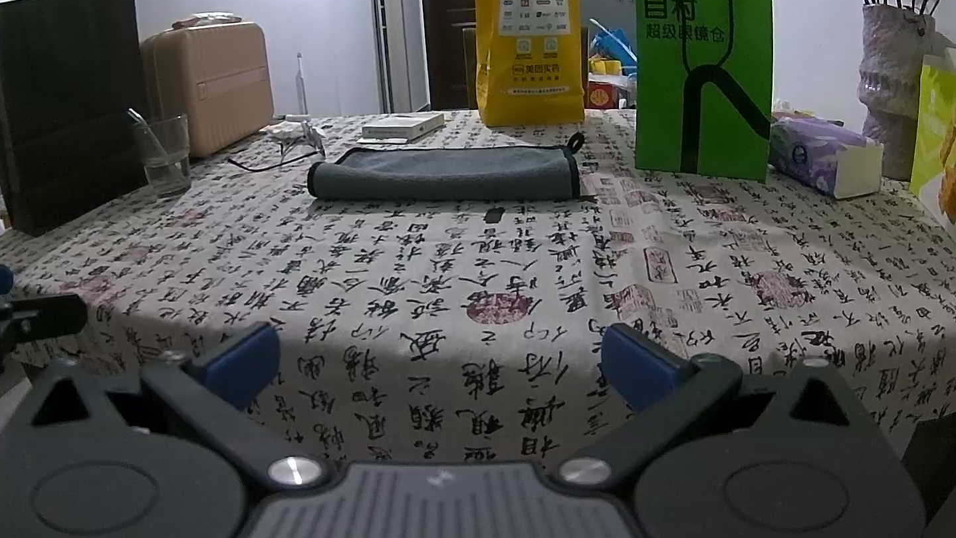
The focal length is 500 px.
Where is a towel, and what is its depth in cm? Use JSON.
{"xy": [448, 173], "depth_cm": 52.5}
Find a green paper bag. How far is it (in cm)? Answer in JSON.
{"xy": [701, 70], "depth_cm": 50.3}
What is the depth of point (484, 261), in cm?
38.4
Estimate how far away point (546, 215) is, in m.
0.458
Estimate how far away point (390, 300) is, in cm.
33.5
